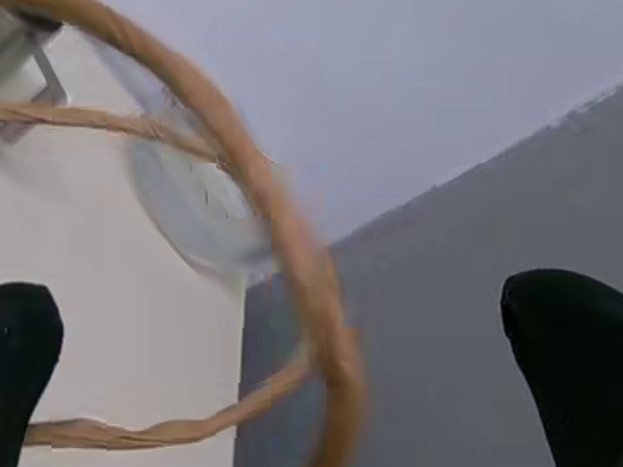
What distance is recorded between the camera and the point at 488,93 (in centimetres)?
67.3

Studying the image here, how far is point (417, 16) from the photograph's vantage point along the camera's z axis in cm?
62.4

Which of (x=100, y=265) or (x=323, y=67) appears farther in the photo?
(x=323, y=67)

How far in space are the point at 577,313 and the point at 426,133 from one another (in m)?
0.61

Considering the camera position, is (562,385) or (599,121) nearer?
(562,385)

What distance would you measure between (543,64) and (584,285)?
61.1cm

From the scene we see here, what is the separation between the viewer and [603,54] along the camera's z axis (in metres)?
0.66

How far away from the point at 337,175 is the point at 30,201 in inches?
15.03

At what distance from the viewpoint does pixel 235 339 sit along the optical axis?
539 millimetres

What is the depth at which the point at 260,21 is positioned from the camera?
60.7cm

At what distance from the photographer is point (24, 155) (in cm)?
39.4

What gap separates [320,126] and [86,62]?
9.12 inches

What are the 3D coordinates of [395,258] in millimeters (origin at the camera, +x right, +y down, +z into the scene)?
(80, 25, 687)

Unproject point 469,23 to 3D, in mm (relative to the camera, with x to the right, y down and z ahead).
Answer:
(138, -187, 632)

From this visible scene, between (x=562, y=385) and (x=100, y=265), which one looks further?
(x=100, y=265)

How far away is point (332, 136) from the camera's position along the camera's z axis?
2.229 ft

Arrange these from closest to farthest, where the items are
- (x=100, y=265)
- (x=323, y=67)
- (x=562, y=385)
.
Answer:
(x=562, y=385) → (x=100, y=265) → (x=323, y=67)

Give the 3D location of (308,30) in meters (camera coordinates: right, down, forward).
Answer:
(-0.004, -0.183, 0.618)

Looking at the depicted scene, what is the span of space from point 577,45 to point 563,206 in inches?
5.96

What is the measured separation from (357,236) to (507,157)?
166 millimetres

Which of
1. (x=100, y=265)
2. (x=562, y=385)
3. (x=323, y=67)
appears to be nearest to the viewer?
(x=562, y=385)

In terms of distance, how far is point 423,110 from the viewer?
0.68 metres

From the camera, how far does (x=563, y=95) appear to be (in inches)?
26.78
